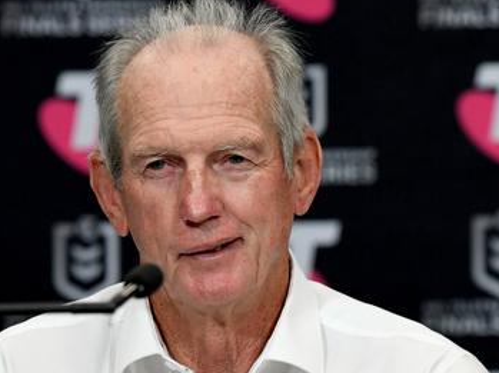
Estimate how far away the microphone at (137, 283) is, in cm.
417.0
